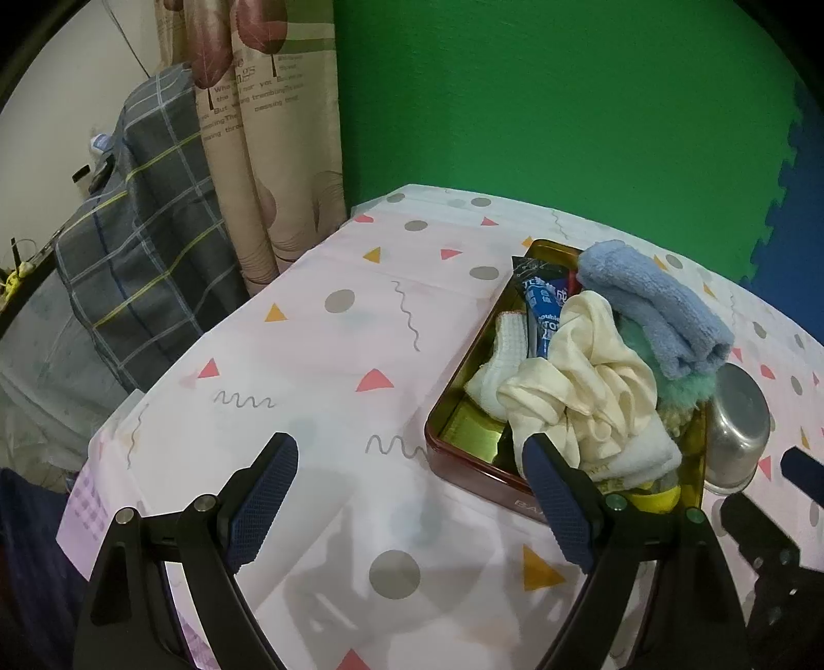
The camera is 201 millimeters above the tabletop.
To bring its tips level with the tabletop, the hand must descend 80 millimeters.
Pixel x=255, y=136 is 162 millimeters above the tabletop.
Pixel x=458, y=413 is 0 millimeters above the tabletop.
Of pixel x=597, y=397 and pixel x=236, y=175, pixel x=597, y=397 is lower.
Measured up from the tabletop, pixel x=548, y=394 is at 85 millimeters.
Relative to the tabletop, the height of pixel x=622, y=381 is 82 millimeters.
